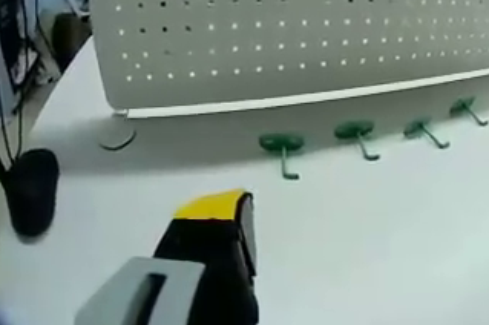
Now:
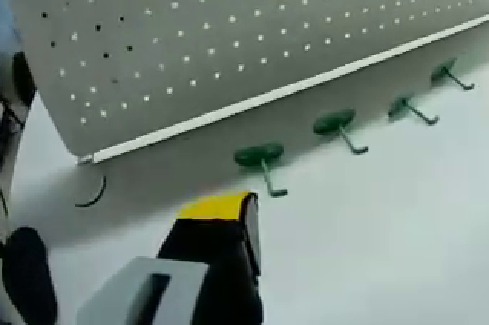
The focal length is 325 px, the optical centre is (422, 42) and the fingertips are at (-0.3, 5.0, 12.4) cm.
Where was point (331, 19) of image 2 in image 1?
[369, 41]
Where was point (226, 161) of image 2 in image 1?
[250, 142]
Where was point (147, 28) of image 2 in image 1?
[206, 15]
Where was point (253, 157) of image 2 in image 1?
[276, 143]
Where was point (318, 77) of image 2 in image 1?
[347, 91]
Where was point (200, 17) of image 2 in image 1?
[253, 16]
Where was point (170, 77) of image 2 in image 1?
[217, 61]
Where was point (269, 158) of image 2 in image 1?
[290, 147]
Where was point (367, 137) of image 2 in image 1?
[381, 148]
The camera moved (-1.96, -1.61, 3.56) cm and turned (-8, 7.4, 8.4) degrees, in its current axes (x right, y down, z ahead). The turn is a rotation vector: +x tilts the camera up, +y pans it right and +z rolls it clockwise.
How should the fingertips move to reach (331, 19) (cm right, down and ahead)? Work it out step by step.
In image 1: (369, 41)
Lens distortion: too large to triangulate
Depth ≈ 34.3 cm
Right of the camera ≈ -9.9 cm
Down from the camera ≈ -2.5 cm
From the fingertips = (right, down, depth) - fingertips = (-9.9, -2.5, 34.3) - (-0.3, 5.0, 12.4) = (-9.6, -7.5, 21.9) cm
If I closed now, would that point be between the fingertips? no
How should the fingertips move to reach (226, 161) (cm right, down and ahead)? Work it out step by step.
In image 1: (250, 142)
Lens distortion: too large to triangulate
Depth ≈ 23.6 cm
Right of the camera ≈ -17.5 cm
Down from the camera ≈ 10.6 cm
From the fingertips = (right, down, depth) - fingertips = (-17.5, 10.6, 23.6) - (-0.3, 5.0, 12.4) = (-17.2, 5.6, 11.2) cm
If I closed now, would that point be between the fingertips? no
